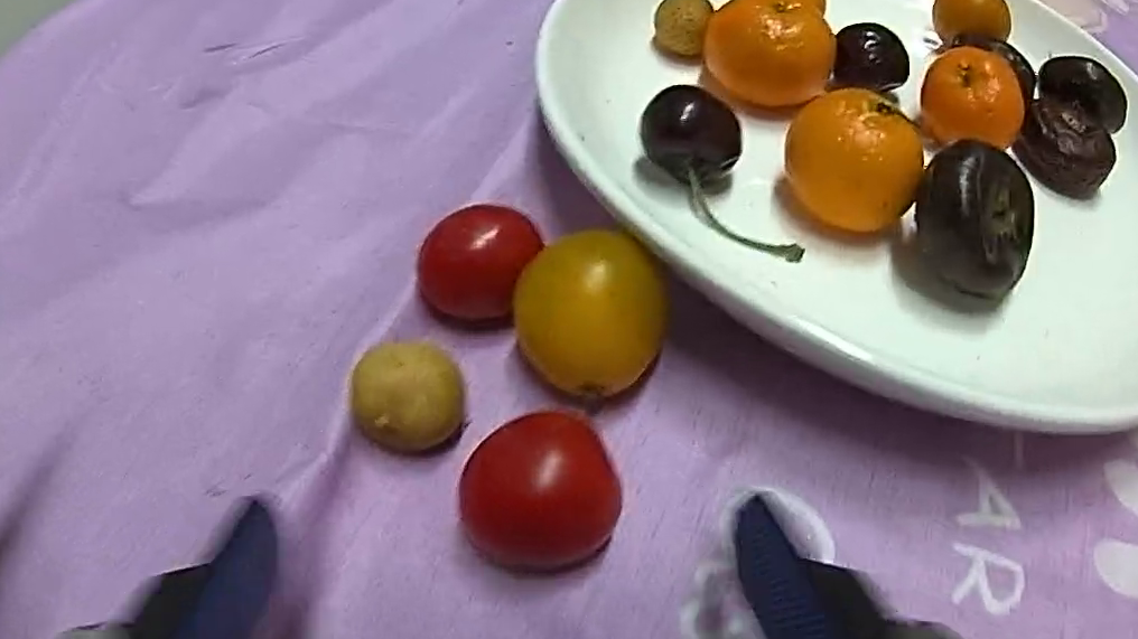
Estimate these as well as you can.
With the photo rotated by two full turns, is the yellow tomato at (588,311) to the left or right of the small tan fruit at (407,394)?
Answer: right
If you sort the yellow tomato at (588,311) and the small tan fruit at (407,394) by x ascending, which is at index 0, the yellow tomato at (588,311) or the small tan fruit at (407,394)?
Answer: the small tan fruit
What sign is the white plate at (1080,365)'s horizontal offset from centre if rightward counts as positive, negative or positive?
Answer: positive
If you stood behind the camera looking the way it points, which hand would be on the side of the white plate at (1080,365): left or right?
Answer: right
